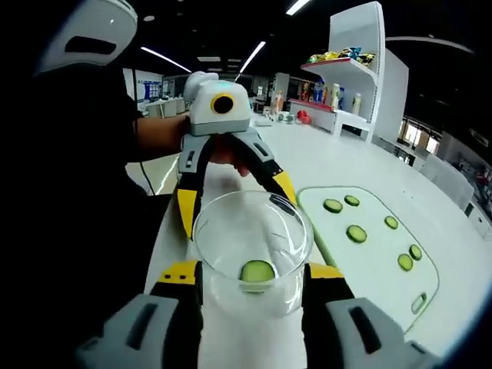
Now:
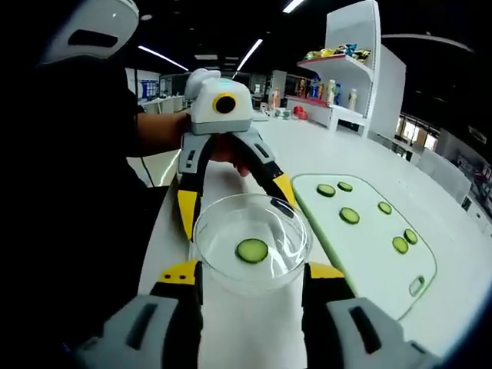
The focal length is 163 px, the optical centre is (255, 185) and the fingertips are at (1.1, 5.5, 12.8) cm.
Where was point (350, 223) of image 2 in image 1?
[357, 242]
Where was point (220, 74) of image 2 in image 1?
[218, 76]
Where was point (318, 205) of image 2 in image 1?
[325, 222]
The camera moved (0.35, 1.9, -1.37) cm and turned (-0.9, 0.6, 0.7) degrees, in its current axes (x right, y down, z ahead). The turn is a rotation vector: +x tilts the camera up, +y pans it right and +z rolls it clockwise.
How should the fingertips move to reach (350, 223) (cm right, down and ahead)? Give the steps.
Same point in image 1: (357, 242)
Lens distortion: too large to triangulate
Depth ≈ 19.1 cm
Right of the camera ≈ 13.1 cm
Down from the camera ≈ 5.2 cm
From the fingertips = (right, down, depth) - fingertips = (13.1, 5.2, 19.1) - (1.1, 5.5, 12.8) = (12.0, -0.3, 6.3) cm
Would the fingertips close on that exact spot? no
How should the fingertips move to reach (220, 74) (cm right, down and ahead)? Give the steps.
Same point in image 1: (218, 76)
Lens distortion: too large to triangulate
Depth ≈ 17.6 cm
Right of the camera ≈ -4.7 cm
Down from the camera ≈ -14.8 cm
From the fingertips = (right, down, depth) - fingertips = (-4.7, -14.8, 17.6) - (1.1, 5.5, 12.8) = (-5.8, -20.3, 4.8) cm
Would the fingertips close on that exact spot? no
